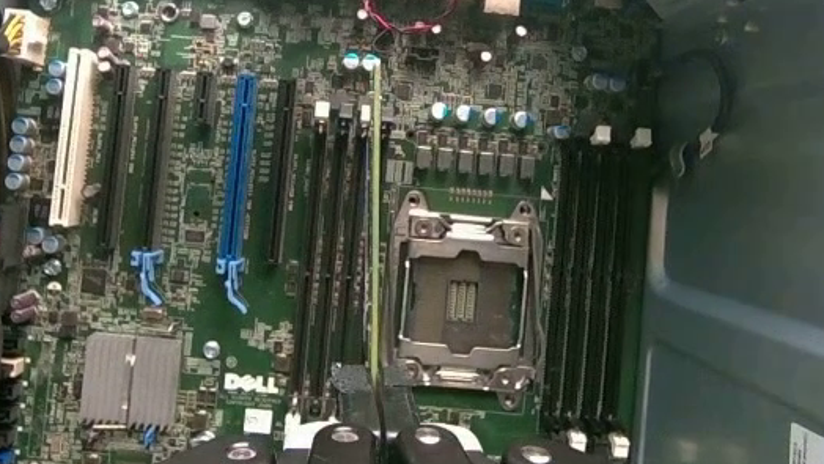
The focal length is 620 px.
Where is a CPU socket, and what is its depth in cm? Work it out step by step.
Location: (461, 299)
Endpoints: (457, 387), (468, 216)
Size in the image = sqrt((468 - 457)^2 + (387 - 216)^2) = 171 px
Actual size ≈ 8.4 cm
Depth = focal length * actual size / size in the image = 620 * 8.4 / 171 = 30.5 cm
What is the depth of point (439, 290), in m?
0.31
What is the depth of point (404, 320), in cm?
30.4
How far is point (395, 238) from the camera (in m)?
0.31
